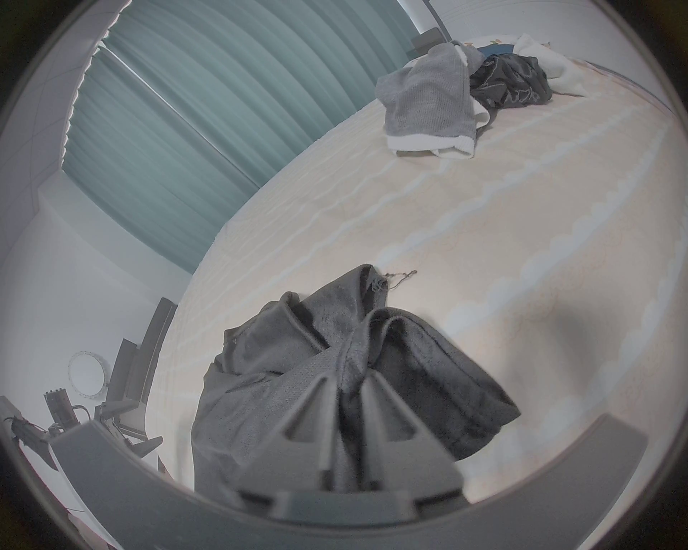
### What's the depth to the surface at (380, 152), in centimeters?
29 cm.

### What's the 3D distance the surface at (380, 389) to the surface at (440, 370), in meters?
0.04 m.

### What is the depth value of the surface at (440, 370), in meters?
0.08 m.

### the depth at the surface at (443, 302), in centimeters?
11 cm.

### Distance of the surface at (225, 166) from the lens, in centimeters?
124 cm.

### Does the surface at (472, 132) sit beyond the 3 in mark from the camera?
Yes.

